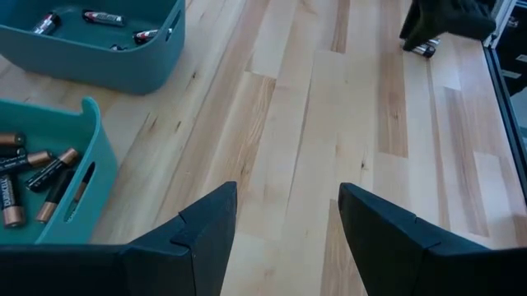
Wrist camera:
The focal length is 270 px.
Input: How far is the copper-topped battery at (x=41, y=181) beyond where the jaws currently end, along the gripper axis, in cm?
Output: 11.9 centimeters in the pointing direction.
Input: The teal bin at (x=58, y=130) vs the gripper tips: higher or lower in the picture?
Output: The teal bin at (x=58, y=130) is higher in the picture.
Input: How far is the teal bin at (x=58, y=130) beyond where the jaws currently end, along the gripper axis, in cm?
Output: 14.9 centimeters in the pointing direction.
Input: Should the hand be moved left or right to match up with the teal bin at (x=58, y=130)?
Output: I'm going with left.
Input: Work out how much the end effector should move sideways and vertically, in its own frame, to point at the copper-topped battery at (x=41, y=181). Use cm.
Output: Move 21.4 centimeters to the left and 5.2 centimeters down.
